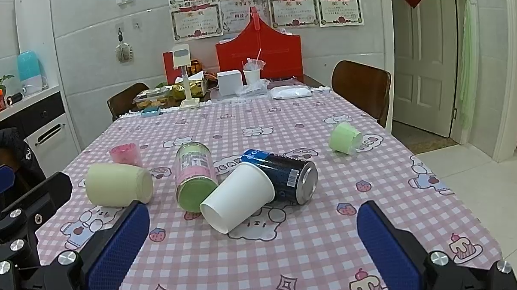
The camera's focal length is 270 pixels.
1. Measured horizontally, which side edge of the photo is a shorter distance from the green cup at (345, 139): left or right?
right
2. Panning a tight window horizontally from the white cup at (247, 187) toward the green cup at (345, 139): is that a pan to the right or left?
right
